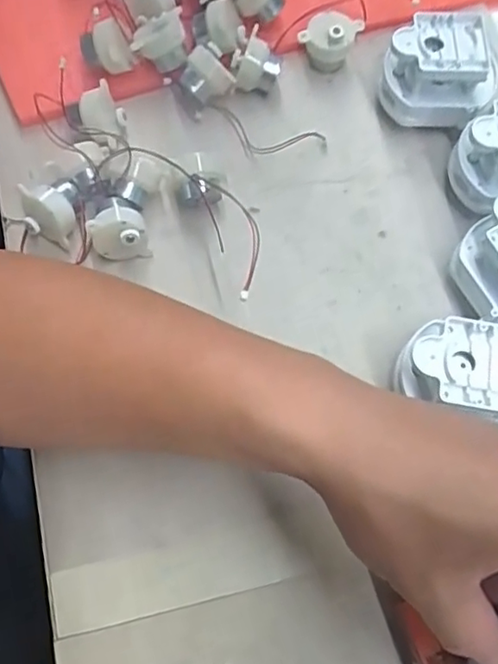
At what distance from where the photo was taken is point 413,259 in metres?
0.357

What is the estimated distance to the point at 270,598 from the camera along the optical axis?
0.957 ft

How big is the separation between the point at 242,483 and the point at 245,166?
0.642 ft

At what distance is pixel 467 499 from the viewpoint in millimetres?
200

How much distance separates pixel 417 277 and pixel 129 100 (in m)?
0.221

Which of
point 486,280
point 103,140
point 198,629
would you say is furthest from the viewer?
point 103,140

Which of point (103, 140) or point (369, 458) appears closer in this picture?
point (369, 458)

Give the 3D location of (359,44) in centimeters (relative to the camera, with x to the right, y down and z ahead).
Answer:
(7.6, -19.7, 40.7)

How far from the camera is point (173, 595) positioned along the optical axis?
29.3 cm

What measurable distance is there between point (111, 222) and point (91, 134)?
0.063m

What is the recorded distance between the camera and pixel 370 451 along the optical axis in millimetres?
209

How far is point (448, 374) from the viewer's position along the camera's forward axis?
0.937 ft

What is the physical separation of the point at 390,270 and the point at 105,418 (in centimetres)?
19.4

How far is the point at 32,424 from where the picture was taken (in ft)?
0.878

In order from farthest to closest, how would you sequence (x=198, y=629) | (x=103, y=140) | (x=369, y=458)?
1. (x=103, y=140)
2. (x=198, y=629)
3. (x=369, y=458)

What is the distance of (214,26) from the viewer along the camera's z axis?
0.370m

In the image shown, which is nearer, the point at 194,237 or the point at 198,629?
the point at 198,629

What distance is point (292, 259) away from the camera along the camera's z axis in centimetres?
35.6

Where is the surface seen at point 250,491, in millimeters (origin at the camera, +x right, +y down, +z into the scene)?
(1, 84, 308)

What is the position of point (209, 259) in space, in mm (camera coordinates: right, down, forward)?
(-24, -43, 350)

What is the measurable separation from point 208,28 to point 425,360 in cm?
24.8

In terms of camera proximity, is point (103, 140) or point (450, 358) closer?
point (450, 358)

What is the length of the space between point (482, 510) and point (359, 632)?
125mm
